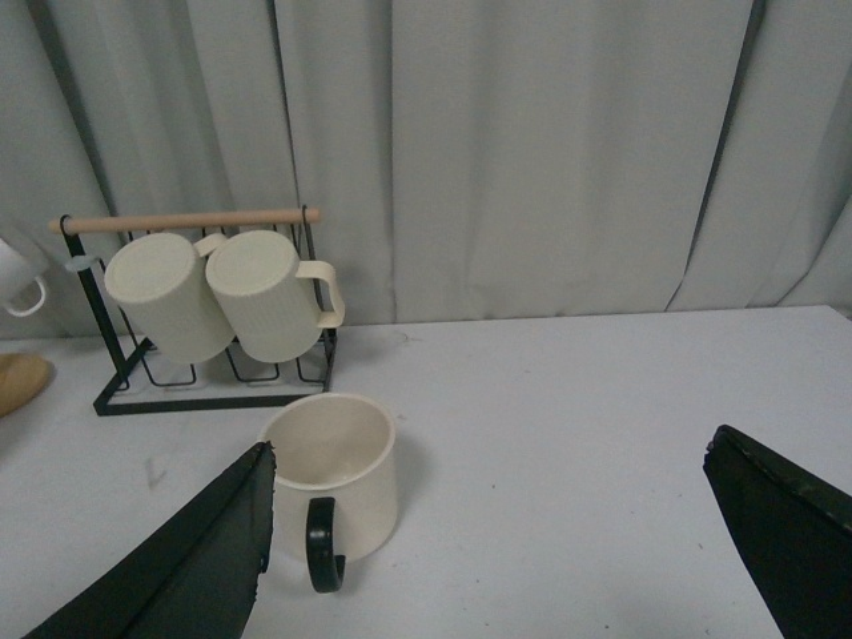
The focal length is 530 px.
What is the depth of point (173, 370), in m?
0.561
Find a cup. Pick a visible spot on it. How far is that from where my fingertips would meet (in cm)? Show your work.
Where the fingertips would meet: at (468, 445), depth ≈ 10.0 cm
Cup: at (329, 438), depth ≈ 42.4 cm
Forward = object depth - fingertip depth = 42.4 - 10.0 = 32.4 cm
Right of the fingertips ≈ -8.6 cm
Down from the fingertips ≈ 6.8 cm
Total distance = sqrt(forward^2 + right^2 + down^2) = sqrt(32.4^2 + (-8.6)^2 + 6.8^2) = 34.2 cm
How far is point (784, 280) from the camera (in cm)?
64.4
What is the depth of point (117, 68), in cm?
46.0
